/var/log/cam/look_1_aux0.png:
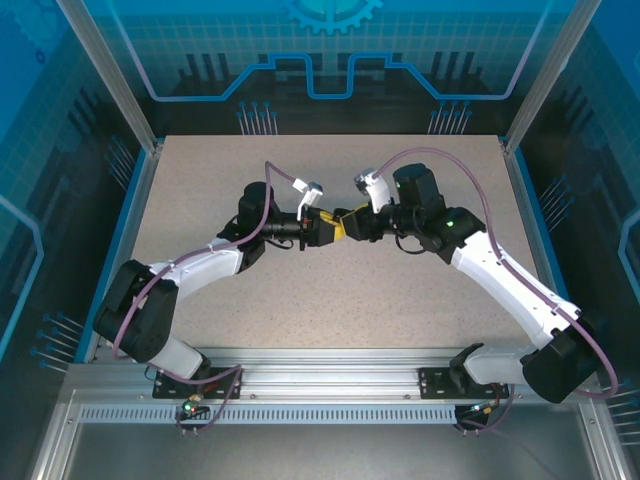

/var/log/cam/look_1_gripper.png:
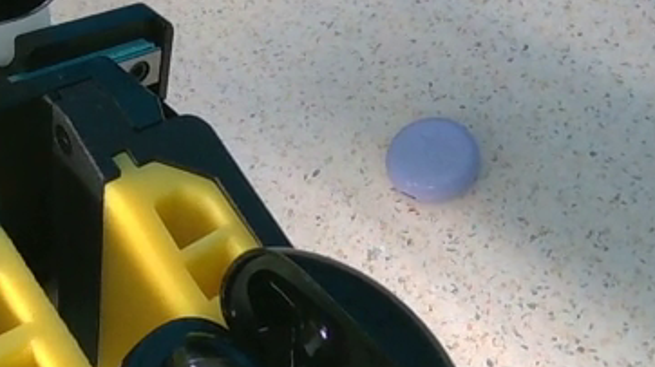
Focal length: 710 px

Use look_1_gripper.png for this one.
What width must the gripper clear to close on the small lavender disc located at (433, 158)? 0.050 m
